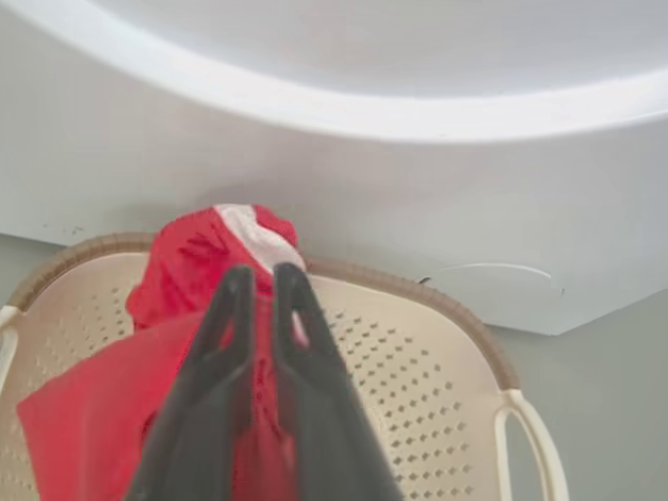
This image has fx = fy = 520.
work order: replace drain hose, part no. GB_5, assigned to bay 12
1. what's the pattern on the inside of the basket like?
it's dotted with rows of small holes.
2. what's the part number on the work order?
GB_5
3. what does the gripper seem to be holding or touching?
some red fabric, by the look of it
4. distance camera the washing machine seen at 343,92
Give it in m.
0.266m.
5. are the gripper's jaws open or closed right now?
nearly closed, just a small gap at the tips
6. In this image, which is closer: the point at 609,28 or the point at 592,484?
The point at 609,28.
